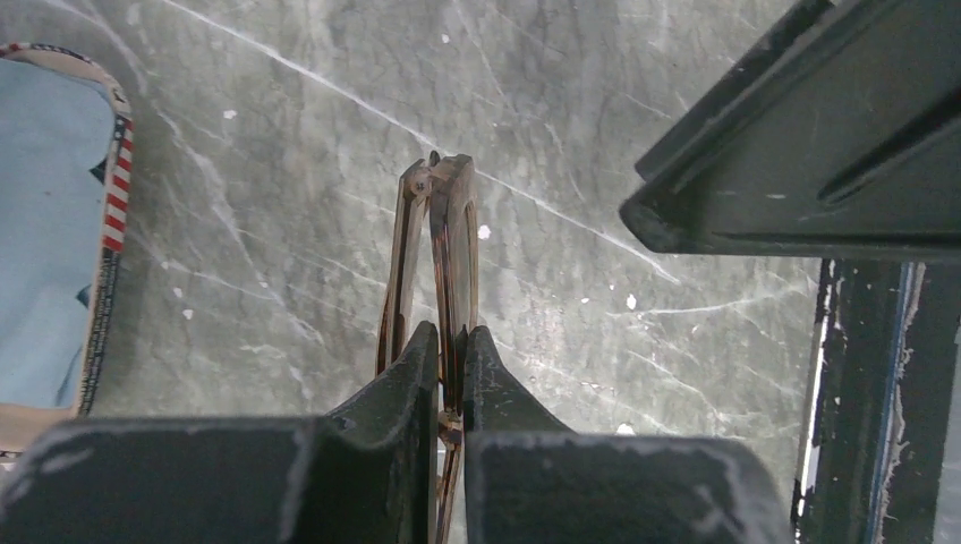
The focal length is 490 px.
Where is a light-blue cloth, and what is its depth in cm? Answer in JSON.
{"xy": [54, 107], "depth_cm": 18.4}
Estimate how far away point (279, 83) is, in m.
0.226
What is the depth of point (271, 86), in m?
0.225
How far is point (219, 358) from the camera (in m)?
0.229
